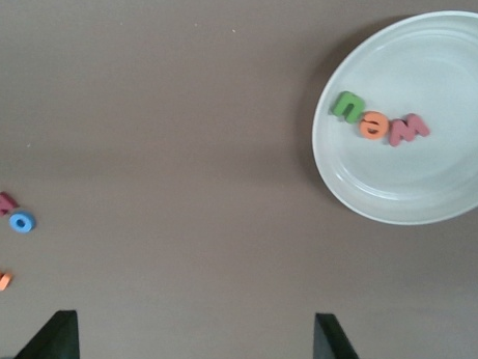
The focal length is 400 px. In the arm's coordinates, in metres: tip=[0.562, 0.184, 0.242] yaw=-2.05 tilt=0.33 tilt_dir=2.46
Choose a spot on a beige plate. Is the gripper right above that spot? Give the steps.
Beige plate: pixel (473, 185)
Where the gripper would land: (229, 126)
Gap right in the picture ~ 0.237 m
Gap up in the picture ~ -0.052 m
Picture right, in the arm's axes = (cos(yaw), sin(yaw)) = (cos(-2.05), sin(-2.05)) = (-0.461, -0.887)
Picture up, in the arm's axes = (-sin(yaw), cos(yaw)) = (0.887, -0.461)
Move = gap right * picture right + gap up * picture up = 0.237 * (-0.461, -0.887) + (-0.052) * (0.887, -0.461) = (-0.155, -0.186) m
New position = tip + move = (0.562, 0.184) + (-0.155, -0.186) = (0.407, -0.002) m
Length of the move = sqrt((-0.155)**2 + (-0.186)**2) = 0.242 m
Lined up (within 0.02 m)? 0.242 >= 0.02, so no
